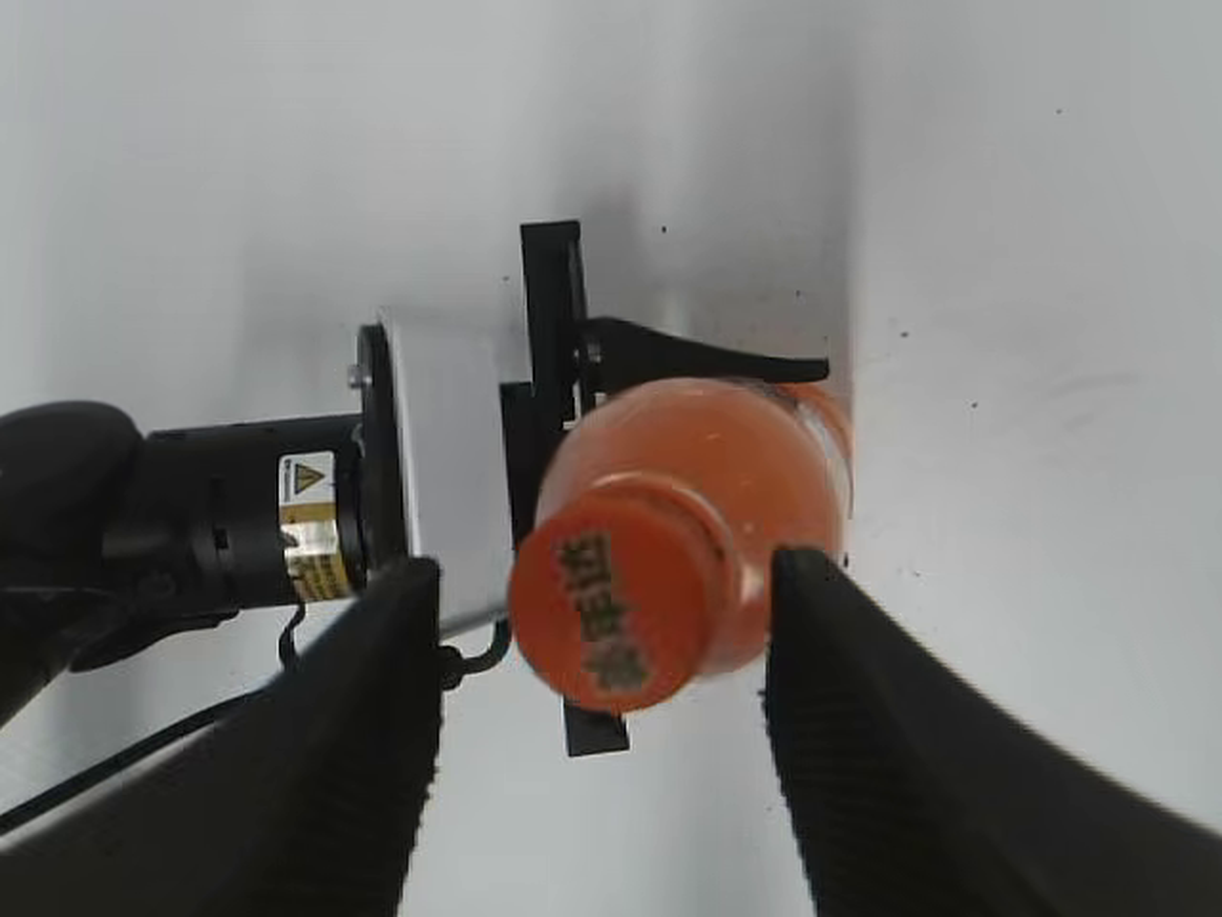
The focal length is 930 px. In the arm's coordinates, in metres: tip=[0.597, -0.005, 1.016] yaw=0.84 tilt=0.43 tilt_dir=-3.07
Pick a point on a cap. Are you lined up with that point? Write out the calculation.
Cap: at (623, 614)
Going straight down, the gripper lands at: (607, 619)
Offset right in the picture ≈ 0.002 m
Offset up in the picture ≈ 0.001 m
Picture right, in the arm's axes = (cos(yaw), sin(yaw)) = (cos(0.84), sin(0.84)) = (0.667, 0.745)
Picture up, in the arm's axes = (-sin(yaw), cos(yaw)) = (-0.745, 0.667)
Move = offset right · picture right + offset up · picture up = 0.002 · (0.667, 0.745) + 0.001 · (-0.745, 0.667) = (0.001, 0.002) m
New position = tip + move = (0.597, -0.005) + (0.001, 0.002) = (0.598, -0.003) m
Length of the move = √(0.001² + 0.002²) = 0.002 m
Lined up (within 0.02 m)? 0.002 < 0.02, so yes
